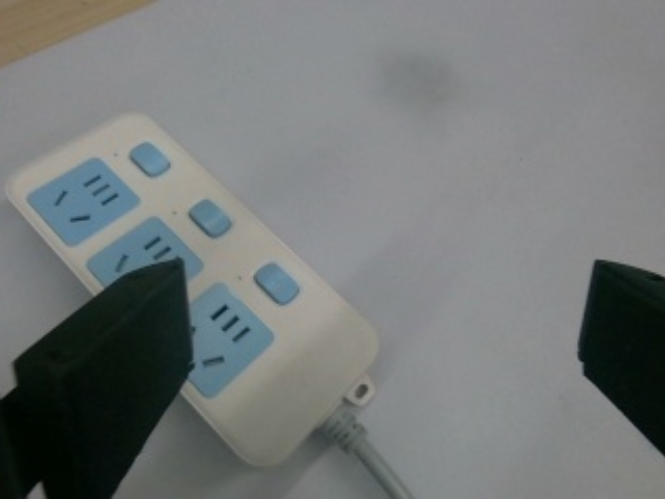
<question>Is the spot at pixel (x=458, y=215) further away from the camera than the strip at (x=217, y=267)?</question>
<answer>yep</answer>
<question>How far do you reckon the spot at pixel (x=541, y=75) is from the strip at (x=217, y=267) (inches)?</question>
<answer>10.7 in</answer>
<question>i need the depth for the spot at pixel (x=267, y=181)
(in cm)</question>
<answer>24.7 cm</answer>
